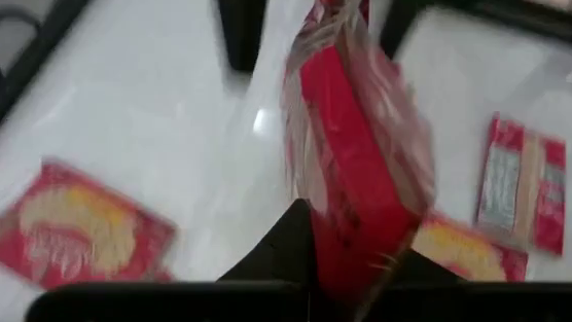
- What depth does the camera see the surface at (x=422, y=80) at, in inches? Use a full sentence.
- The camera sees the surface at (x=422, y=80) at a depth of 18.1 in.
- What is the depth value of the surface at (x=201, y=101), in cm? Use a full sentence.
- Relative to the camera, the surface at (x=201, y=101) sits at a depth of 40.3 cm.
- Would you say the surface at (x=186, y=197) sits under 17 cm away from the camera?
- no
